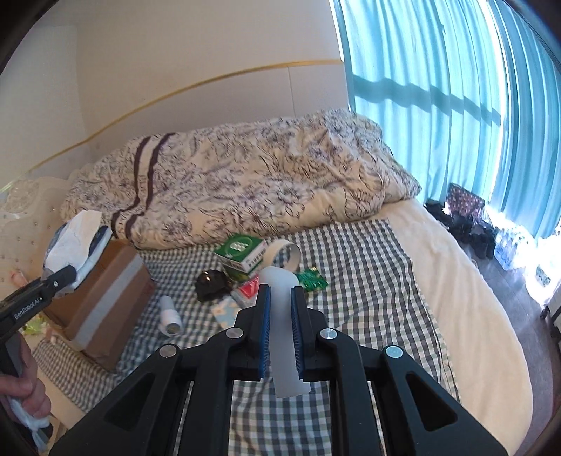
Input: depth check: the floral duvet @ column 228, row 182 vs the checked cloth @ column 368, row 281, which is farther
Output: The floral duvet is more distant.
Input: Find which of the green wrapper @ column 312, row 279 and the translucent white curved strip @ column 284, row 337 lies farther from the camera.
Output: The green wrapper is further away.
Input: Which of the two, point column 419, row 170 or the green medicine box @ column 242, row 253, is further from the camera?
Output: It's point column 419, row 170.
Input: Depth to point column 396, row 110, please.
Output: The camera is 43.4 inches from point column 396, row 110.
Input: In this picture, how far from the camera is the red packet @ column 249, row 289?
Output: Roughly 14.5 inches from the viewpoint.
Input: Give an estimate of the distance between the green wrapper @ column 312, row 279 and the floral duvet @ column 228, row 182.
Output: Roughly 17.9 inches in a straight line.
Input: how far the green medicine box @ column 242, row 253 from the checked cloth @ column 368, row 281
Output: roughly 10.0 inches
